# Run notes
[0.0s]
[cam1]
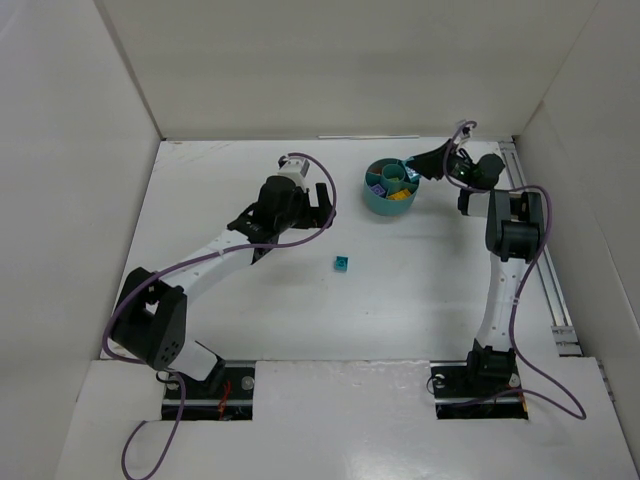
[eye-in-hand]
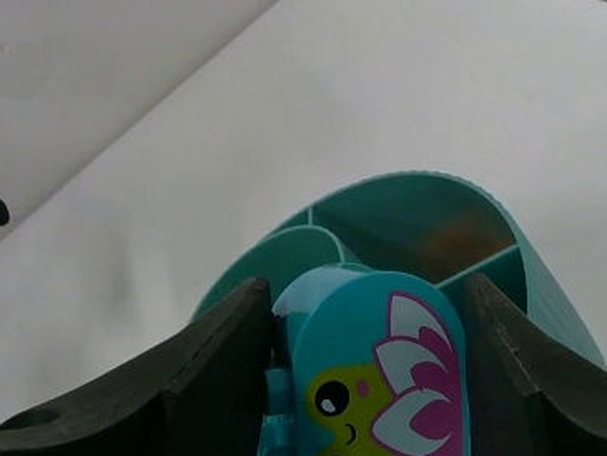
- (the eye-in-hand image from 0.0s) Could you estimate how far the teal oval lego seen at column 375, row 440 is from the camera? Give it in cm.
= 13.0
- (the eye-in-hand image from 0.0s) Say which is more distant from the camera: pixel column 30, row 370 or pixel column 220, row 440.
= pixel column 30, row 370
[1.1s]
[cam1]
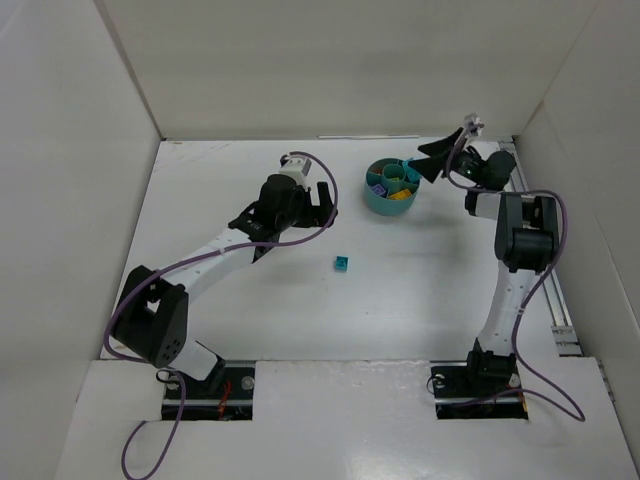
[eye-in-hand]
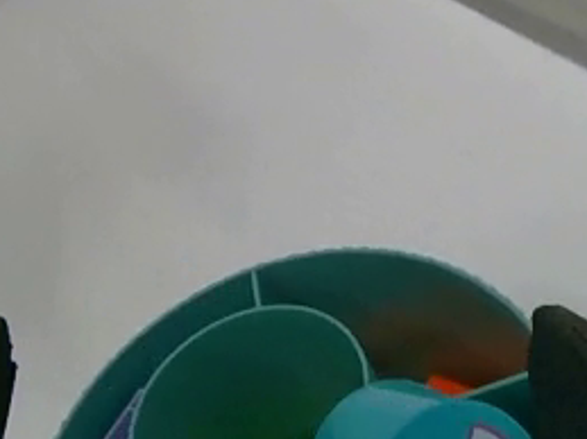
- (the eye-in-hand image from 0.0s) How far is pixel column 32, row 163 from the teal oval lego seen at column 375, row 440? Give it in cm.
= 86.4
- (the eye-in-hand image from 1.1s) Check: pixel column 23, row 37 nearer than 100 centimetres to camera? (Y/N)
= Y
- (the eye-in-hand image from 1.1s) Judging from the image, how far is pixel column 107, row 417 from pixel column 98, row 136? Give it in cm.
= 33.7
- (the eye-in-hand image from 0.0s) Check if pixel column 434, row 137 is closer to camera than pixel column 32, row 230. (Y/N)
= Y
